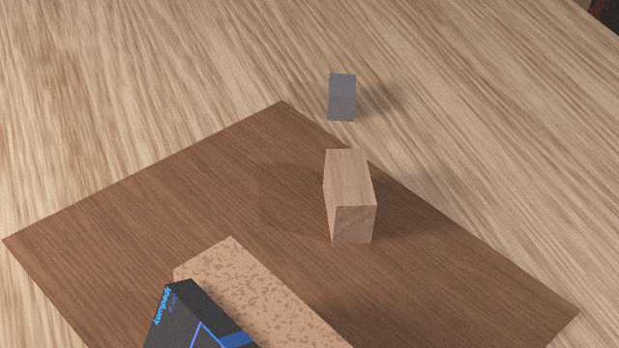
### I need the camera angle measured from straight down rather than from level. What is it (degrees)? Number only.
48

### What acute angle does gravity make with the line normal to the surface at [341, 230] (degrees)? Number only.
90

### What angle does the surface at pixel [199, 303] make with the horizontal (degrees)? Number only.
25

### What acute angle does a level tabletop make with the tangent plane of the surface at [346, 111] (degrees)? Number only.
90

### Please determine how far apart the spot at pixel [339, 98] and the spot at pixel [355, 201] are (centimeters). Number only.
14.8

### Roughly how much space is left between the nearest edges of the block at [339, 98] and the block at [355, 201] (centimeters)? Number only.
8.7

